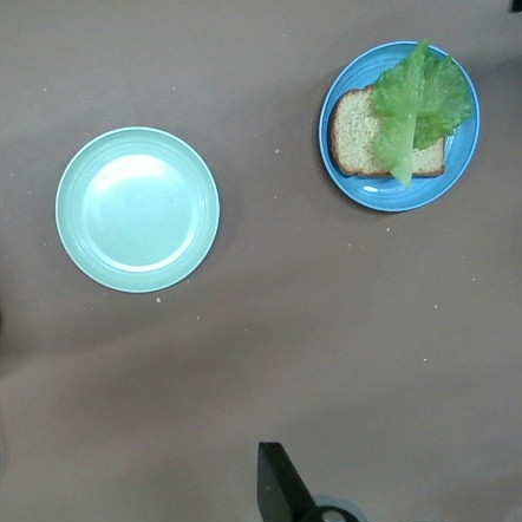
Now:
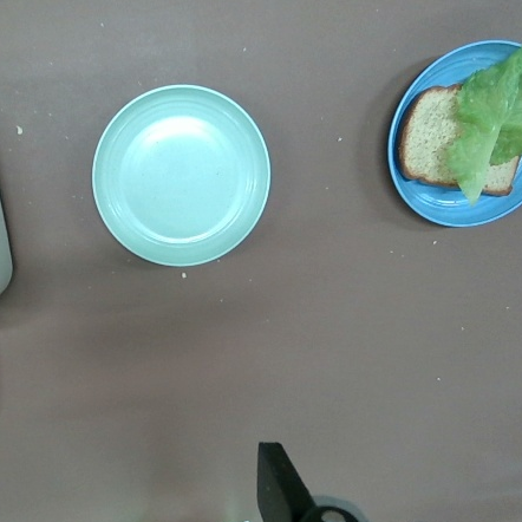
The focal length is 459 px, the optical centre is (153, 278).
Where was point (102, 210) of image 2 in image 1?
[71, 252]
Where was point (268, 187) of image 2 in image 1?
[218, 205]
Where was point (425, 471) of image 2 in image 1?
[436, 456]
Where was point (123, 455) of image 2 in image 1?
[133, 486]
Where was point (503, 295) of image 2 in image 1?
[466, 268]
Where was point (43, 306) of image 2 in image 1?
[32, 351]
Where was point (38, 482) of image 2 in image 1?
out of view
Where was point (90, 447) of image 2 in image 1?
[99, 482]
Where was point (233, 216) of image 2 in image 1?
[192, 237]
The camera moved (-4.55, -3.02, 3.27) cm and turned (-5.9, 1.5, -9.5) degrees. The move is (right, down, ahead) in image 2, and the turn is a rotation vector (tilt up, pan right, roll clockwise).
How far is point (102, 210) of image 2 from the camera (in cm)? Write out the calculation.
In image 1: (71, 252)
Lens distortion: small
Corrected for the turn = (71, 252) rotated by (5.9, -1.5, 9.5) degrees = (67, 190)
Shift in x = 67 - 102 = -35 px
Pixels from centre = 67 - 153 = -86 px
Depth = (focal length × move right - pixels from centre × move ahead) / shift = (459 × (-4.55) - (-86) × 3.27) / (-35) = (-2088.45 - (-281.22)) / (-35) = -1807.23 / (-35) = 51.6 cm
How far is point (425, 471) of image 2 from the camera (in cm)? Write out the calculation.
In image 1: (436, 456)
Lens distortion: small
Corrected for the turn = (436, 456) rotated by (5.9, -1.5, 9.5) degrees = (382, 442)
Shift in x = 382 - 425 = -43 px
Pixels from centre = 382 - 153 = 229 px
Depth = (focal length × move right - pixels from centre × move ahead) / shift = (459 × (-4.55) - 229 × 3.27) / (-43) = (-2088.45 - 748.83) / (-43) = -2837.28 / (-43) = 66.0 cm
